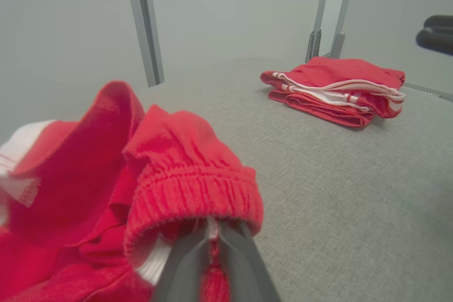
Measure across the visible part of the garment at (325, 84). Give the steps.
Physical size ≈ 15.4 cm
Opposite edges: (276, 71), (401, 105)
Apparent size = √((401 - 276)² + (105 - 71)²) = 130 px
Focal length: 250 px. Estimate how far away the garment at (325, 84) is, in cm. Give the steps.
Distance = focal length · physical size / apparent size = 250 · 15.4 / 130 = 29.6 cm
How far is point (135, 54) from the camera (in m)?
0.680
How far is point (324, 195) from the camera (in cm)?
21.2
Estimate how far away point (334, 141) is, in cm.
27.5
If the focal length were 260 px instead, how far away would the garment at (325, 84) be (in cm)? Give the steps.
Distance = focal length · physical size / apparent size = 260 · 15.4 / 130 = 30.8 cm
